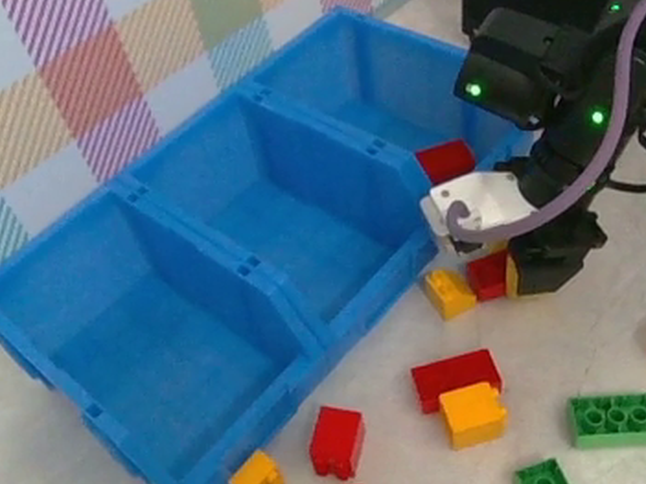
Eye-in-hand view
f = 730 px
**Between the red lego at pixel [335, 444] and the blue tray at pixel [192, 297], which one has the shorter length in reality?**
The red lego

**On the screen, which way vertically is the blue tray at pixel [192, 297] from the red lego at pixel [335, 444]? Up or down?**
Up

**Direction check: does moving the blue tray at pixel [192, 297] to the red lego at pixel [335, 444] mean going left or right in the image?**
Right

